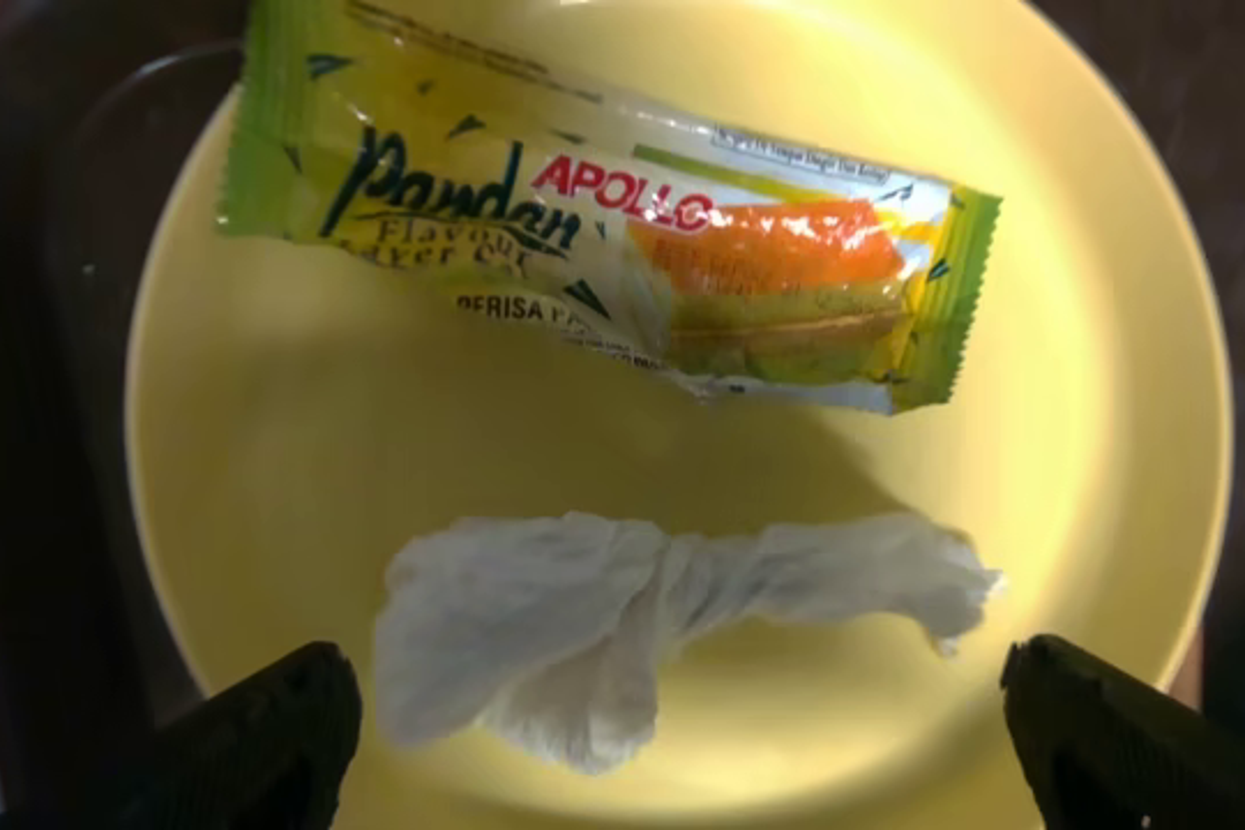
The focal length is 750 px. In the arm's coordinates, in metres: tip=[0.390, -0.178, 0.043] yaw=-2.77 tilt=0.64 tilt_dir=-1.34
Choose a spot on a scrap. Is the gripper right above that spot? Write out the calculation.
Scrap: pixel (625, 619)
Going straight down, the gripper lands at: (653, 655)
Offset right in the image ≈ -0.004 m
Offset up in the image ≈ 0.006 m
Image right, in the arm's axes = (cos(yaw), sin(yaw)) = (cos(-2.77), sin(-2.77)) = (-0.932, -0.363)
Image up, in the arm's axes = (-sin(yaw), cos(yaw)) = (0.363, -0.932)
Move = offset right × image right + offset up × image up = -0.004 × (-0.932, -0.363) + 0.006 × (0.363, -0.932) = (0.006, -0.004) m
Target = tip + move = (0.390, -0.178) + (0.006, -0.004) = (0.396, -0.182) m
Distance to move = √(0.006² + (-0.004)²) = 0.007 m
Lined up (within 0.02 m)? 0.007 < 0.02, so yes
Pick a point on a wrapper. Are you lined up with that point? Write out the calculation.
Wrapper: pixel (625, 231)
Going straight down, the gripper lands at: (653, 655)
Offset right in the image ≈ -0.005 m
Offset up in the image ≈ 0.074 m
Image right, in the arm's axes = (cos(yaw), sin(yaw)) = (cos(-2.77), sin(-2.77)) = (-0.932, -0.363)
Image up, in the arm's axes = (-sin(yaw), cos(yaw)) = (0.363, -0.932)
Move = offset right × image right + offset up × image up = -0.005 × (-0.932, -0.363) + 0.074 × (0.363, -0.932) = (0.032, -0.067) m
Target = tip + move = (0.390, -0.178) + (0.032, -0.067) = (0.422, -0.245) m
Distance to move = √(0.032² + (-0.067)²) = 0.074 m
Lined up (within 0.02 m)? 0.074 ≥ 0.02, so no
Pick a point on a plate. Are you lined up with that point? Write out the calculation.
Plate: pixel (1100, 346)
Going straight down, the gripper lands at: (653, 655)
Offset right in the image ≈ 0.086 m
Offset up in the image ≈ 0.056 m
Image right, in the arm's axes = (cos(yaw), sin(yaw)) = (cos(-2.77), sin(-2.77)) = (-0.932, -0.363)
Image up, in the arm's axes = (-sin(yaw), cos(yaw)) = (0.363, -0.932)
Move = offset right × image right + offset up × image up = 0.086 × (-0.932, -0.363) + 0.056 × (0.363, -0.932) = (-0.060, -0.083) m
Target = tip + move = (0.390, -0.178) + (-0.060, -0.083) = (0.330, -0.261) m
Distance to move = √((-0.060)² + (-0.083)²) = 0.102 m
Lined up (within 0.02 m)? 0.102 ≥ 0.02, so no
